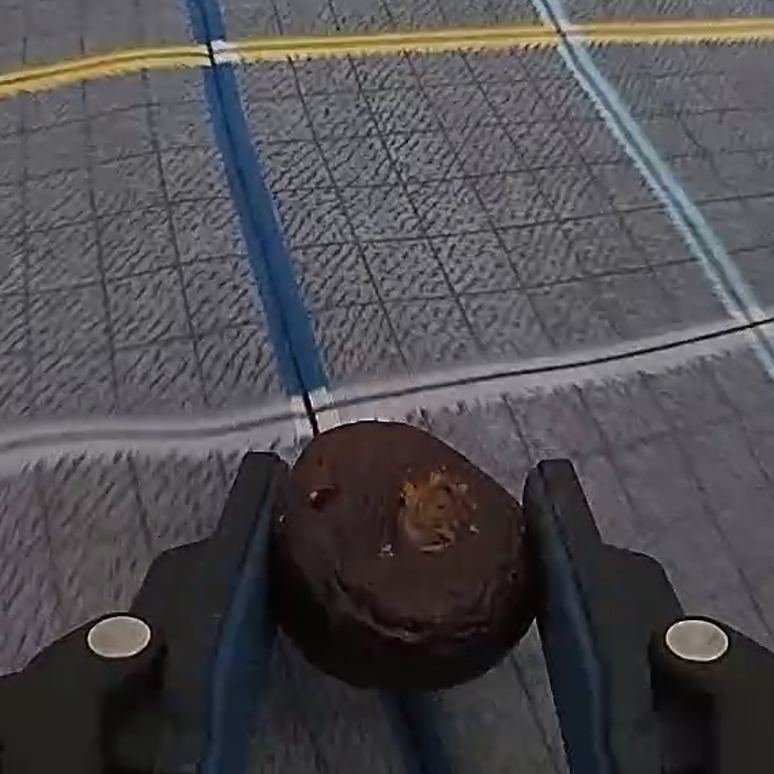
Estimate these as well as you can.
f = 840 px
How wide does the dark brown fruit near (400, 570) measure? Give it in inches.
Looks like 1.2 inches.
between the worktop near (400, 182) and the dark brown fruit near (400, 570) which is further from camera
The more distant is the worktop.
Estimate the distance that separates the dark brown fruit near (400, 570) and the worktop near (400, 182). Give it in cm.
About 11.5 centimeters, straight-line.
